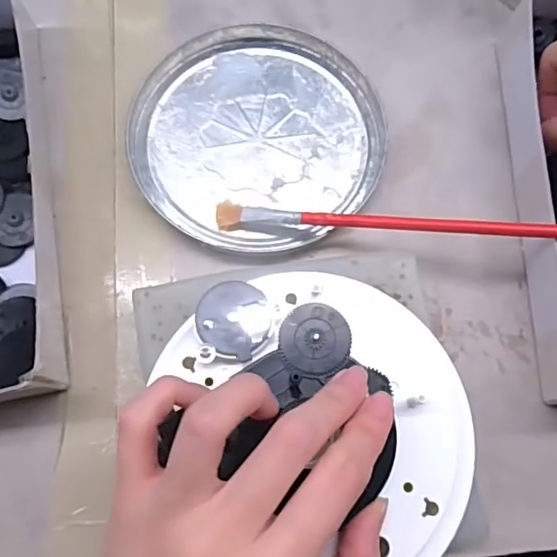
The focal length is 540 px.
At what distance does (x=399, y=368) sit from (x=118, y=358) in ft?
0.422

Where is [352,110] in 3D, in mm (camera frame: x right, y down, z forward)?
(40, -90, 291)

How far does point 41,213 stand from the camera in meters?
0.231

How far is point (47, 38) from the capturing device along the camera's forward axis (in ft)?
0.971

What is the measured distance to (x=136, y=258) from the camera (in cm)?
26.6

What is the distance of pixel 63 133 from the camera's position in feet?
0.912

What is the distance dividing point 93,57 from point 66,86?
0.076ft

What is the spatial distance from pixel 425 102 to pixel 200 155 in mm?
123

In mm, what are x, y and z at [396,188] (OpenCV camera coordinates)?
(60, -46, 278)

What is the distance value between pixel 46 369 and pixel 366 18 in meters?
0.252

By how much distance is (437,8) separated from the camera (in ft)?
1.019

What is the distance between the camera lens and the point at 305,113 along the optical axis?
29.1 centimetres

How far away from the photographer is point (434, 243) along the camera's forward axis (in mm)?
271

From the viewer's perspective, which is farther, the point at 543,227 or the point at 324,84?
the point at 324,84

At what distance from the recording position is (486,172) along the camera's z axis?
0.280 m

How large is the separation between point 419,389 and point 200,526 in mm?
99

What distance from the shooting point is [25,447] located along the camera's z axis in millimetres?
240

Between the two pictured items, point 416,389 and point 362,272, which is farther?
point 362,272

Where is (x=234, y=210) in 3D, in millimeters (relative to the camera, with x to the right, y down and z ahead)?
(-22, -33, 265)

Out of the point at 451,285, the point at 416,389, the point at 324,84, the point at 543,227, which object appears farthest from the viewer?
the point at 324,84

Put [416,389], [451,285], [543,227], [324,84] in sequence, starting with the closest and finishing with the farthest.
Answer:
[416,389]
[543,227]
[451,285]
[324,84]

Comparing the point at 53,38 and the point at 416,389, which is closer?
the point at 416,389

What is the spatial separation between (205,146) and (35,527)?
0.195 m
